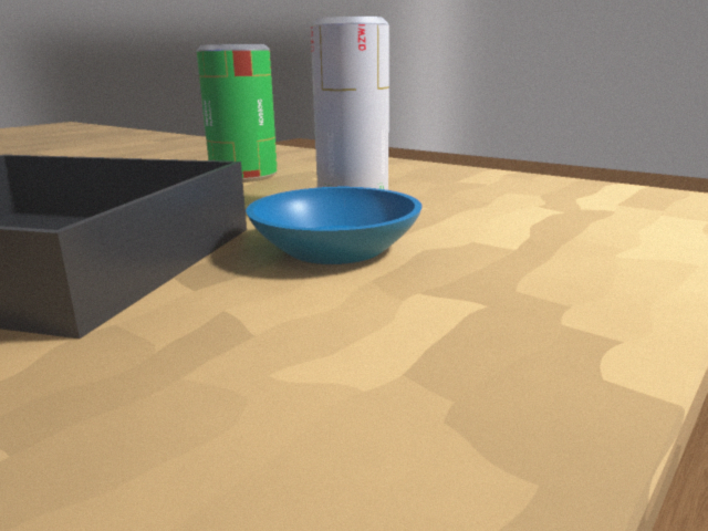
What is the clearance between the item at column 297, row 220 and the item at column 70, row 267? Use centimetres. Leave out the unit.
2
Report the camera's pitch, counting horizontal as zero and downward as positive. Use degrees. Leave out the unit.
20
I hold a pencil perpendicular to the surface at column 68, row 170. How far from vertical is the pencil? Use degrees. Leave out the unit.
90
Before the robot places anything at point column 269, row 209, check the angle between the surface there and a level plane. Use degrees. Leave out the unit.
59
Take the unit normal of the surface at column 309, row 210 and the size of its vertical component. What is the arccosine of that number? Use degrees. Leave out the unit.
49
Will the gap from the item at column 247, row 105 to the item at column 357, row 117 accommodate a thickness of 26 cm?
nope
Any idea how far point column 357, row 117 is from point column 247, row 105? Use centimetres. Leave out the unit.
17
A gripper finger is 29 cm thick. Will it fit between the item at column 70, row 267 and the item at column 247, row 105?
nope
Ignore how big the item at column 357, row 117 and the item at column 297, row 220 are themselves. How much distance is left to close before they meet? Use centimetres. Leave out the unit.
1
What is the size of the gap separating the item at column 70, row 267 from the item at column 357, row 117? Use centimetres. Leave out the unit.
6
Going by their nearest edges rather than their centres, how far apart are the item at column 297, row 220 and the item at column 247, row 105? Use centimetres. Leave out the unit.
16
